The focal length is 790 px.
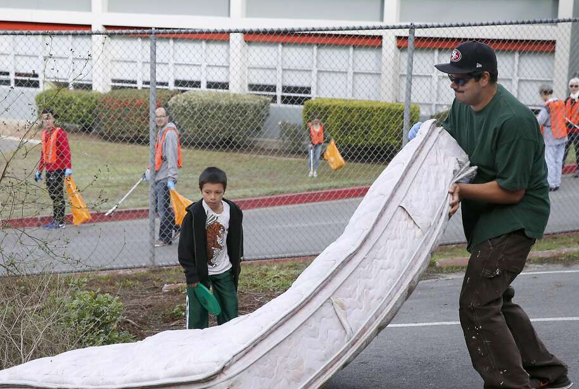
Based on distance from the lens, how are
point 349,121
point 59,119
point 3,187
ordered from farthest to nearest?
point 349,121, point 59,119, point 3,187

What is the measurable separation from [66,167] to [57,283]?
16.8ft

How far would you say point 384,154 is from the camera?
11305 mm

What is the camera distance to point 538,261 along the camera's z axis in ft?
30.7

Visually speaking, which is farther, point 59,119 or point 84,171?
point 84,171

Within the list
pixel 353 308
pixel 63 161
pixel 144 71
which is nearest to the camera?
pixel 353 308

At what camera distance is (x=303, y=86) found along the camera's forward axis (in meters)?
21.8

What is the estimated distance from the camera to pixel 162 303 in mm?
7361

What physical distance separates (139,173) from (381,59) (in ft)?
30.3

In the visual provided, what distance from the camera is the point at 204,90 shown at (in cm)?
1881

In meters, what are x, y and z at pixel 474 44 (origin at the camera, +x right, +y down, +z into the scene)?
(1.03, -0.84, 4.50)

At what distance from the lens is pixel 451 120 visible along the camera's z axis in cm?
488

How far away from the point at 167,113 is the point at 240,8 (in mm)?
13446

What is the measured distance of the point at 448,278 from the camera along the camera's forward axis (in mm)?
8729

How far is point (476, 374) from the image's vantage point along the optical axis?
5.46 m

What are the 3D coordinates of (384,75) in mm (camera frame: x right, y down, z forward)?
(2592, -3275, 21957)

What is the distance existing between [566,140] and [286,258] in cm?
680

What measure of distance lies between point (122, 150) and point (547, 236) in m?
6.81

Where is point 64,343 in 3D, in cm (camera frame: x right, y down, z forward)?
(-154, 102, 535)

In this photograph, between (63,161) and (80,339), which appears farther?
(63,161)

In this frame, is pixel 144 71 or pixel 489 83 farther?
pixel 144 71

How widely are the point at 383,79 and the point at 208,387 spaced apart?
19093 mm

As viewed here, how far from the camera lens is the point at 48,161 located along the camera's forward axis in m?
9.98
